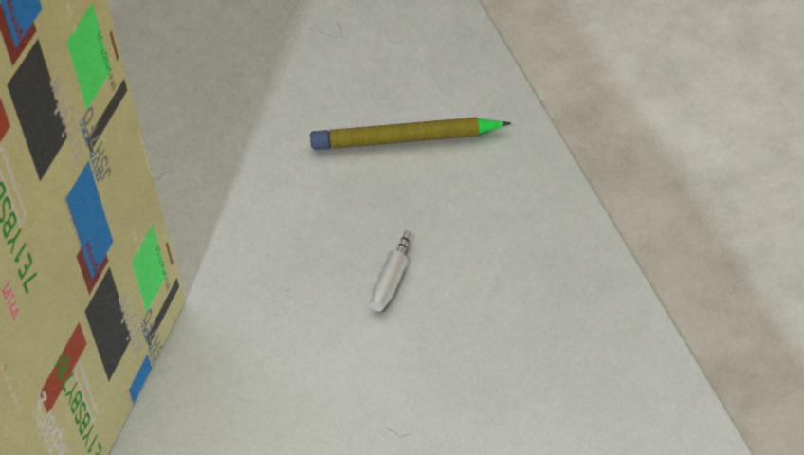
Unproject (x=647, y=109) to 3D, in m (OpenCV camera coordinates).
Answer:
(0.245, -0.118, 1.553)

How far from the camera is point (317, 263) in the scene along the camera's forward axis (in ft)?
2.067

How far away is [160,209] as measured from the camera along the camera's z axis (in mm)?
579

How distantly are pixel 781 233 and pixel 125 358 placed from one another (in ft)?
3.201

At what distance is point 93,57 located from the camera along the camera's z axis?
50.2 centimetres

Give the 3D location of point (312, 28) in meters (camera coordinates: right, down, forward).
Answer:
(-0.042, -0.093, 0.724)

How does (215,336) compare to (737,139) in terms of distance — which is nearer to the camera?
(215,336)

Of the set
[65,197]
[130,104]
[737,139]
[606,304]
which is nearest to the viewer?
[65,197]

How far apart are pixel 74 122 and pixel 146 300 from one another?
0.343 ft

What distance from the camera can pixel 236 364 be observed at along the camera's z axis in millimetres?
599

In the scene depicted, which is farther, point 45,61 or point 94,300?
point 94,300

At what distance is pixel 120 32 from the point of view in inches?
28.77

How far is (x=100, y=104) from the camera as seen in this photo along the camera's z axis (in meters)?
0.513

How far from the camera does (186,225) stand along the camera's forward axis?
648 mm

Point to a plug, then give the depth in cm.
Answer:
[390, 275], 61.3 cm

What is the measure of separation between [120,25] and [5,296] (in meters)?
0.285

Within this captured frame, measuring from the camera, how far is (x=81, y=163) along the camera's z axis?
1.665 ft

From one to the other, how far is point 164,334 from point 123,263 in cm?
5.8
